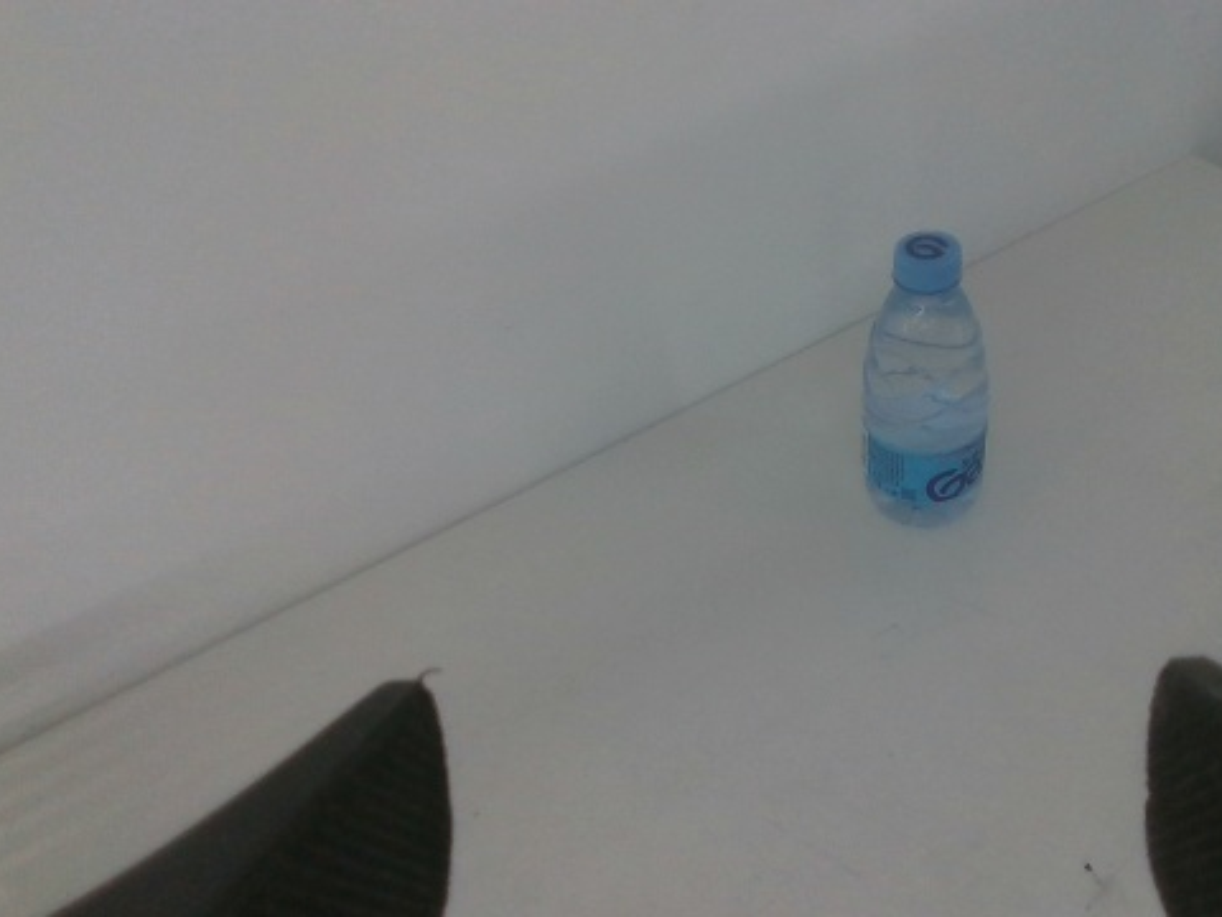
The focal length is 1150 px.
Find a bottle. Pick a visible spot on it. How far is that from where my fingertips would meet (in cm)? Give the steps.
Where the fingertips would meet: at (807, 741), depth: about 11.9 cm
Bottle: at (925, 385), depth: about 56.0 cm
Forward = object depth - fingertip depth = 56.0 - 11.9 = 44.1 cm
Right of the fingertips: about 7.1 cm
Down from the fingertips: about -6.7 cm
Distance = sqrt(forward^2 + right^2 + down^2) = sqrt(44.1^2 + 7.1^2 + (-6.7)^2) = 45.2 cm
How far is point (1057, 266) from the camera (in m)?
0.793
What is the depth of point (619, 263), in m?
0.627
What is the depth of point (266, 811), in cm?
8.8
